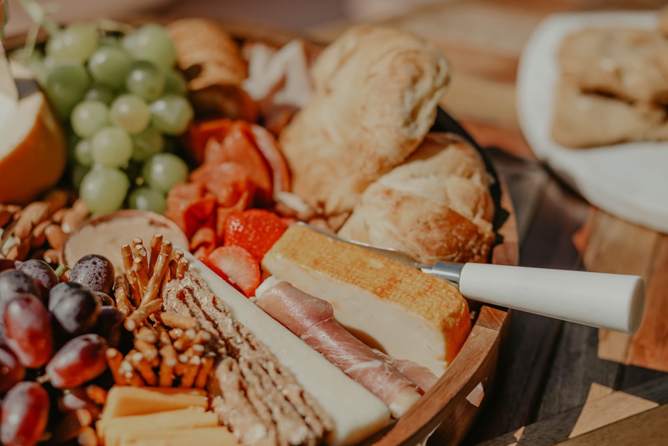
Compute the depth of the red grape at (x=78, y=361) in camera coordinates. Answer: 10.5 in.
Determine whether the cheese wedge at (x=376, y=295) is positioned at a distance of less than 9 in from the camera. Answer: No.
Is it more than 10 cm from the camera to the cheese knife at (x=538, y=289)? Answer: Yes.
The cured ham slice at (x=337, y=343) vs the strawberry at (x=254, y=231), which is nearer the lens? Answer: The cured ham slice.
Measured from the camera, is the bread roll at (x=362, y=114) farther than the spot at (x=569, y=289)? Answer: Yes.
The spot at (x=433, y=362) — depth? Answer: 12.4 in.
